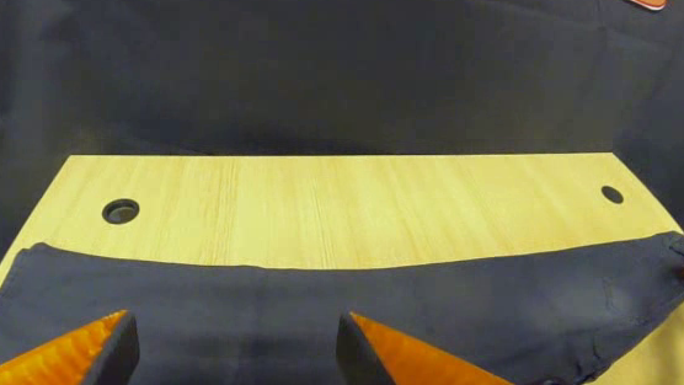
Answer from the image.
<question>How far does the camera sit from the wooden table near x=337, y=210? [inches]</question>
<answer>21 inches.</answer>
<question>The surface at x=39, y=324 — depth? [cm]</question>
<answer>28 centimetres.</answer>
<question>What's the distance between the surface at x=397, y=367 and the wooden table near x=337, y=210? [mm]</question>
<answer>407 millimetres.</answer>
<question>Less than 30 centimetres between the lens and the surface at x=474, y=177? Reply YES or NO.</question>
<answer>NO.</answer>
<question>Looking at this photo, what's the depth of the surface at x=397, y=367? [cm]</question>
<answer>12 centimetres.</answer>
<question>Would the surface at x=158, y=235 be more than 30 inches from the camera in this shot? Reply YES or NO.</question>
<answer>NO.</answer>
